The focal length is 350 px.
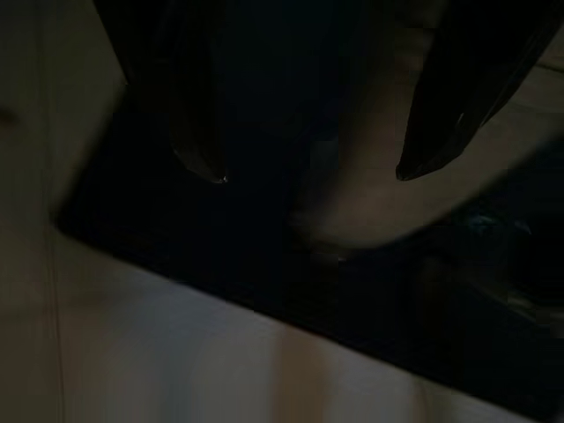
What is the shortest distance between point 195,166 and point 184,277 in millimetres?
536

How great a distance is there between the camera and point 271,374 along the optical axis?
1.927 ft

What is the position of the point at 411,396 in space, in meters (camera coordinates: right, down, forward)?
(0.223, 0.316, 0.605)

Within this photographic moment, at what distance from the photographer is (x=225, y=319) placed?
23.46 inches

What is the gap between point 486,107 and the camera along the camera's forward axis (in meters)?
0.074

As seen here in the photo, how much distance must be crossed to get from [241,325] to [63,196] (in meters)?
0.387

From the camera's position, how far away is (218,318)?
59.5cm

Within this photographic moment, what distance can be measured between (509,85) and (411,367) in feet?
2.112

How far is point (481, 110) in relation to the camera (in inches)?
2.95

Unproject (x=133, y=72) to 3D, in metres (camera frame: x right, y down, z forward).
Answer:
(-0.029, -0.028, 0.068)

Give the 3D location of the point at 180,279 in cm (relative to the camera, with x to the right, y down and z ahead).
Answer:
(-17.7, 11.1, 59.8)

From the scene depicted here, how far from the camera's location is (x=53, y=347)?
57.2 cm

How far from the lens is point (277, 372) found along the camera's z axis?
1.929 ft

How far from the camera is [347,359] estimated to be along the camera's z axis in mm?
604

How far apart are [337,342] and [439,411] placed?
0.218 m

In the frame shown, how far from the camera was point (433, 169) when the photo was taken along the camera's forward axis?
0.322ft
